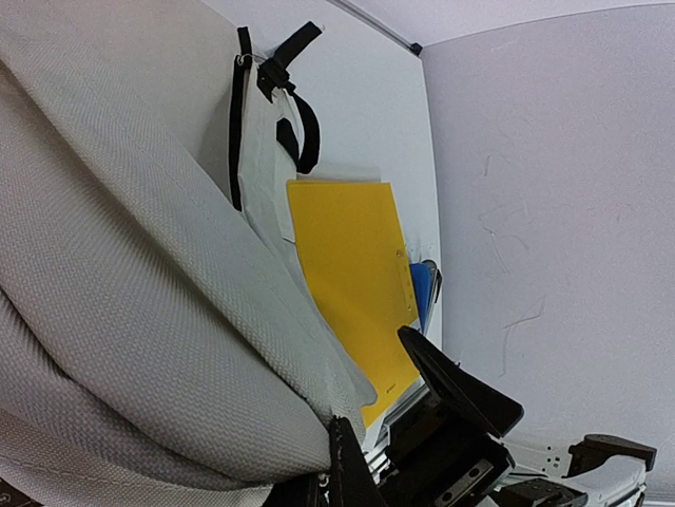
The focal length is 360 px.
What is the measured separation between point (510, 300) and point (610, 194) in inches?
11.86

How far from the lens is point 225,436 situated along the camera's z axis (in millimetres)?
68

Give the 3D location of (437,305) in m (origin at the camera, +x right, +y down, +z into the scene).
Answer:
(0.232, 0.125, 0.737)

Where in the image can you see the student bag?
(137, 265)

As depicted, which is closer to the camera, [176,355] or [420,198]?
[176,355]

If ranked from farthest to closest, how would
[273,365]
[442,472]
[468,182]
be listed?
[468,182] → [442,472] → [273,365]

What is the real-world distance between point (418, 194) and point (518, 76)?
1.112ft

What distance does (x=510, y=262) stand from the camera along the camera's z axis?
0.680m

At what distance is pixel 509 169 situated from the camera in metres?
0.659

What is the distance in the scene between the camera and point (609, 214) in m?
0.538

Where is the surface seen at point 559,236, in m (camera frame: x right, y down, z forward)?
(0.456, -0.021, 0.609)

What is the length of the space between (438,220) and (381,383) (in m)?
0.416

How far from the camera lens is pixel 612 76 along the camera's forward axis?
489 millimetres

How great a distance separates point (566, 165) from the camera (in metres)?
0.582

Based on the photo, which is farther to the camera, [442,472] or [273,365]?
[442,472]

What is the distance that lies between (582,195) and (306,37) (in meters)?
0.569

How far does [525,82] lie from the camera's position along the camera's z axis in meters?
0.607

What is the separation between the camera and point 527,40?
0.585 m
